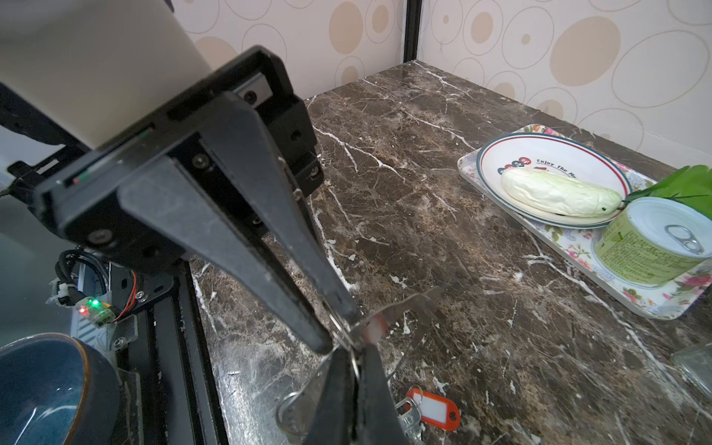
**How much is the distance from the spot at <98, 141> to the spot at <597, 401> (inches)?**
15.1 in

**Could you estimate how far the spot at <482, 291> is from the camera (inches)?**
11.6 in

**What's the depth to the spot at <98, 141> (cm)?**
9.0 cm

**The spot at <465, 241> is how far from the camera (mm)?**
338 mm

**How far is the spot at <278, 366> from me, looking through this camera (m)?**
0.261 m

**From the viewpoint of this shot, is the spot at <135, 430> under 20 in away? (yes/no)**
Yes

